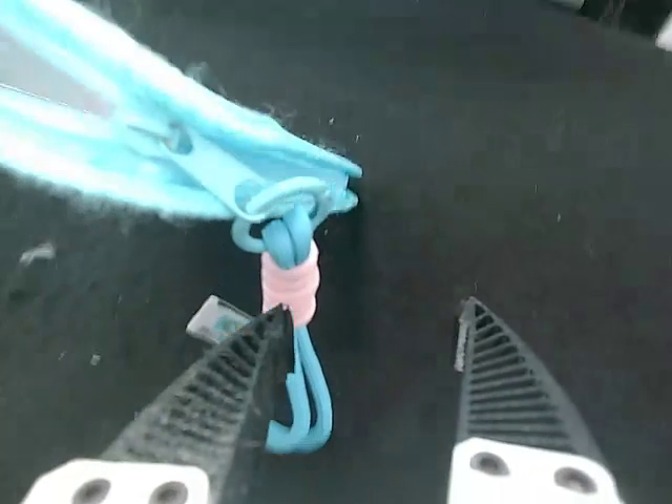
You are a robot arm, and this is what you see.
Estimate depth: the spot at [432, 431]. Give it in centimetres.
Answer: I'd say 21 centimetres.
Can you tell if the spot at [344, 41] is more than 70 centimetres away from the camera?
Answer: no
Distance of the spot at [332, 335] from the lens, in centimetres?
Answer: It's 23 centimetres away.
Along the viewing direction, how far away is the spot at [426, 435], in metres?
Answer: Looks like 0.21 metres.
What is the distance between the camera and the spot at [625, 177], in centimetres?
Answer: It's roughly 30 centimetres from the lens.
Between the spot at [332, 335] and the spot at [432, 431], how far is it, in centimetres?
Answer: My estimate is 6 centimetres.
